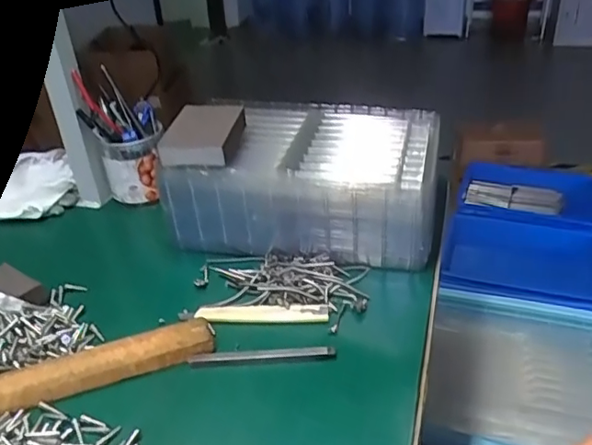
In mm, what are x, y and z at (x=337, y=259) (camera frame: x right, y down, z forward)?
(43, 38, 573)

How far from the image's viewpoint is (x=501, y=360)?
81.5cm

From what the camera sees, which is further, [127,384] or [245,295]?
[245,295]

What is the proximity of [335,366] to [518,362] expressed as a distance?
453 mm

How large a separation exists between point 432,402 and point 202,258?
37.3 centimetres

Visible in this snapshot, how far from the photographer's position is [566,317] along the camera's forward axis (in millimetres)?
872

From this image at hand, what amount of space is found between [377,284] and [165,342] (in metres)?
0.211

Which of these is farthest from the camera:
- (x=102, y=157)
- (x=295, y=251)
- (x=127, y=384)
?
(x=102, y=157)

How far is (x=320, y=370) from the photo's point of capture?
0.466m

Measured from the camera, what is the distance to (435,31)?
8.196 feet

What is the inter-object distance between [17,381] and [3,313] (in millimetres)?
84

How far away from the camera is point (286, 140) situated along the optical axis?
0.589 meters

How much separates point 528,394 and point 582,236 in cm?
96.9

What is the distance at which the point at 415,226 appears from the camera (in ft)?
1.734

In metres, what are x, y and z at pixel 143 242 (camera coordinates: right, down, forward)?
(-0.195, 0.025, 0.721)

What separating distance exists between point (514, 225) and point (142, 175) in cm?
123.0

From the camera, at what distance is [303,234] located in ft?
1.860

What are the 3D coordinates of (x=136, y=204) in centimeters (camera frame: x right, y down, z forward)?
(-19.5, -2.2, 68.9)

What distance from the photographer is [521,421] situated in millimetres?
733

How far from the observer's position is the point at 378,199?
0.517m

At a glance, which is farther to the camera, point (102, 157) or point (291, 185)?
point (102, 157)

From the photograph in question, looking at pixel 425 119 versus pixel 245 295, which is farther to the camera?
pixel 425 119

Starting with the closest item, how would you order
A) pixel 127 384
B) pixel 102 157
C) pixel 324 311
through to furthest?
pixel 127 384, pixel 324 311, pixel 102 157
